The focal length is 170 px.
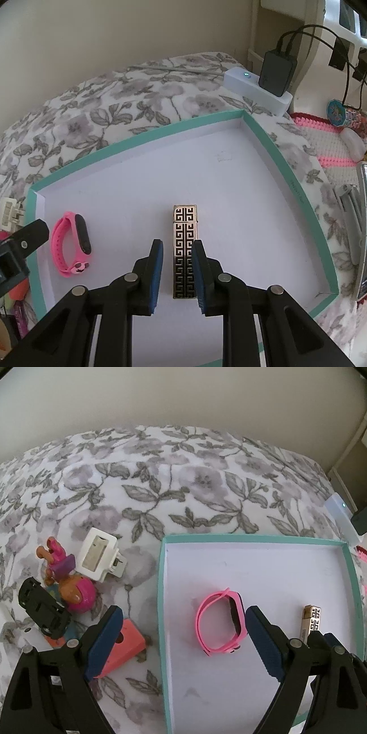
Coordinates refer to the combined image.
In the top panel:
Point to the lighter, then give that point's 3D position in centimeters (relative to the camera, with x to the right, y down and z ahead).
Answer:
(185, 248), at (0.1, 5.2, 13.3)

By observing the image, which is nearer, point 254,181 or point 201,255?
point 201,255

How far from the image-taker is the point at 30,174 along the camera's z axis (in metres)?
0.209

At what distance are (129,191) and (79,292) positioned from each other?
130 mm

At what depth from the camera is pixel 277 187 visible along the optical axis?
17.2 centimetres

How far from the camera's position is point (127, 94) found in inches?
10.69

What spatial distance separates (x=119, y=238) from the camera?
15.5 cm

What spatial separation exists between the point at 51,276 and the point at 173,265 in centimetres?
15.1

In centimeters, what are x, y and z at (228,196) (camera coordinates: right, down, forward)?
(4.5, 1.3, 17.0)

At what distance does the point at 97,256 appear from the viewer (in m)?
0.147

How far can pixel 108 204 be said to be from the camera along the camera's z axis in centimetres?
17.3

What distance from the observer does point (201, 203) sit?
168mm

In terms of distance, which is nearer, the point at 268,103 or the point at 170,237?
the point at 170,237

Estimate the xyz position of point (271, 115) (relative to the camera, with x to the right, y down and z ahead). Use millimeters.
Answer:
(136, -108, 231)

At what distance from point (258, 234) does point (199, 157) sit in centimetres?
10.4

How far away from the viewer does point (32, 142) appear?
0.232 m

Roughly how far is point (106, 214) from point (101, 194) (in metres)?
0.027

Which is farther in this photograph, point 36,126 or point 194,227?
point 36,126
